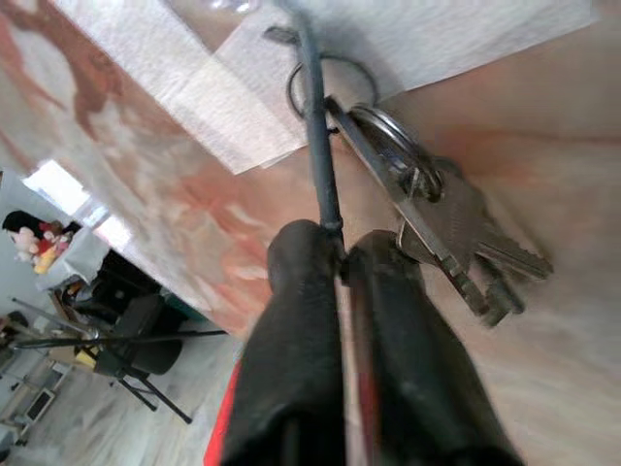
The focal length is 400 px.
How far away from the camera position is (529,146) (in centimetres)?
8.4

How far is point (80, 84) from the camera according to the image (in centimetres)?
14.6

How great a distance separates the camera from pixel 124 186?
197 mm

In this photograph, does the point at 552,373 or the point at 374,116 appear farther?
the point at 552,373

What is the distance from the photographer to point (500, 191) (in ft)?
0.314

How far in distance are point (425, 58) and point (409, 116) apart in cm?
1.5

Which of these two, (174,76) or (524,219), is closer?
(524,219)

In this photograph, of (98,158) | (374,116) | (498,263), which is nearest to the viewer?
(374,116)

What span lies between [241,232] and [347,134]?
0.349ft

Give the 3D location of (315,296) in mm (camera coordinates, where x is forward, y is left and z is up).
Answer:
(73, 0, -12)

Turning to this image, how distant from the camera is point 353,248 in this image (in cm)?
9.0

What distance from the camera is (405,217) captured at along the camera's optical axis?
0.084 metres

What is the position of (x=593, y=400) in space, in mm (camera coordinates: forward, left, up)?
(152, -108, -65)

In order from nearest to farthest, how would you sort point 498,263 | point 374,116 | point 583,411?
point 374,116 < point 498,263 < point 583,411

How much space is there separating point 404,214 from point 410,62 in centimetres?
3.1

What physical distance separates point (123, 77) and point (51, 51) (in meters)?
0.032

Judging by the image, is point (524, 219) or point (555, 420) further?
point (555, 420)

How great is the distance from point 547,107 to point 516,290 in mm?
62

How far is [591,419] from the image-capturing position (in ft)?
0.538

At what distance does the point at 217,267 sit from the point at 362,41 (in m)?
0.165

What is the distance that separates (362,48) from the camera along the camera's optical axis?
83 millimetres

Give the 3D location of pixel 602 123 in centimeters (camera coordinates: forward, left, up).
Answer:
(7.4, -5.4, 2.0)

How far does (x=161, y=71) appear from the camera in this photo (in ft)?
0.394
